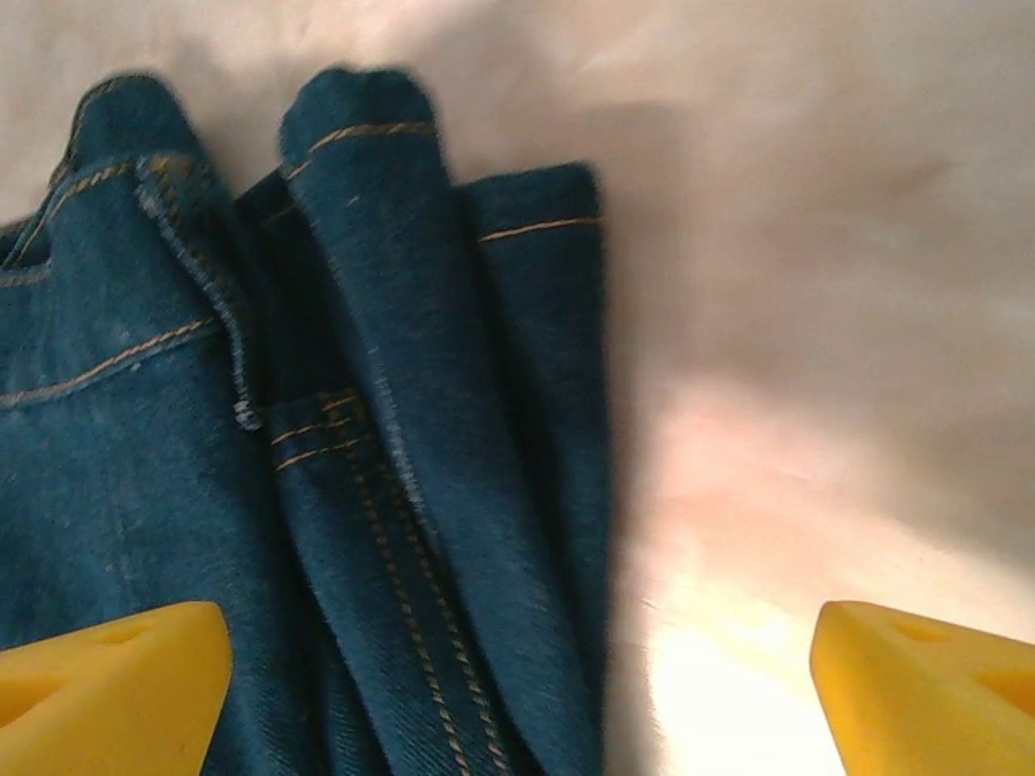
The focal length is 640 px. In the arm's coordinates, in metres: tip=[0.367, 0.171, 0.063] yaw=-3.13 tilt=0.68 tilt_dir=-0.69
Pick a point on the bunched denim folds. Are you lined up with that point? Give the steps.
Bunched denim folds: pixel (324, 453)
Where the gripper would land if it went straight down: (644, 551)
Offset right in the image ≈ -0.069 m
Offset up in the image ≈ 0.020 m
Image right, in the arm's axes = (cos(yaw), sin(yaw)) = (cos(-3.13), sin(-3.13)) = (-1.000, -0.012)
Image up, in the arm's axes = (-sin(yaw), cos(yaw)) = (0.012, -1.000)
Move = offset right * image right + offset up * image up = -0.069 * (-1.000, -0.012) + 0.020 * (0.012, -1.000) = (0.069, -0.019) m
New position = tip + move = (0.367, 0.171) + (0.069, -0.019) = (0.436, 0.152) m
Length of the move = sqrt(0.069^2 + (-0.019)^2) = 0.072 m
Lined up (within 0.02 m)? 0.072 >= 0.02, so no
